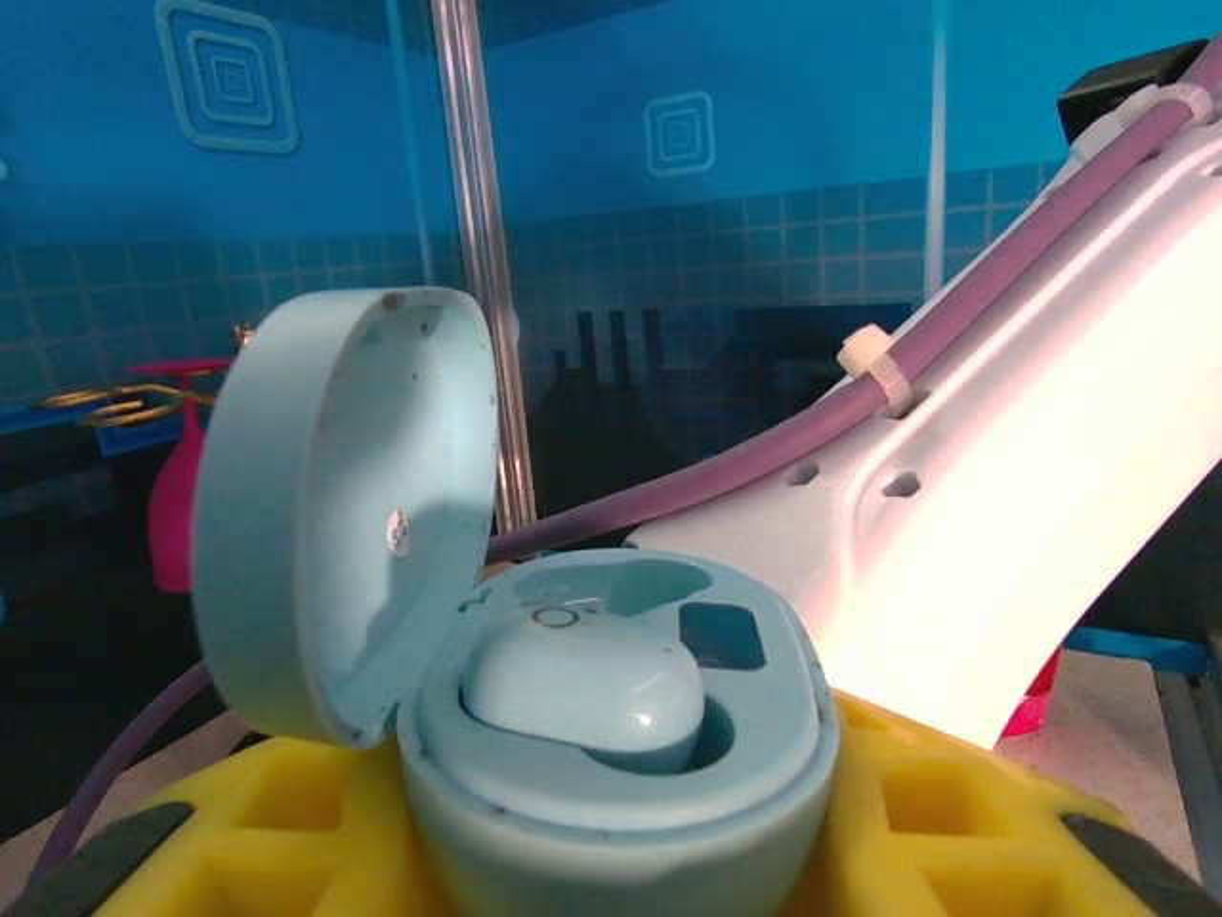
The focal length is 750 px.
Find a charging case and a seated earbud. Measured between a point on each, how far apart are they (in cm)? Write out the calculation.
Charging case: at (346, 495), depth ≈ 7.1 cm
Seated earbud: at (587, 679), depth ≈ 5.8 cm
Offset in the image plane ≈ 2.7 cm
Depth offset = 7.1 - 5.8 = 1.3 cm
Distance = √(offset in the image plane² + depth offset²) = √(2.7² + 1.3²) = 3.0 cm
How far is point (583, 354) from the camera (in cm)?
88.0
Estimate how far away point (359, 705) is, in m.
0.063
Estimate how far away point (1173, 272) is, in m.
0.129
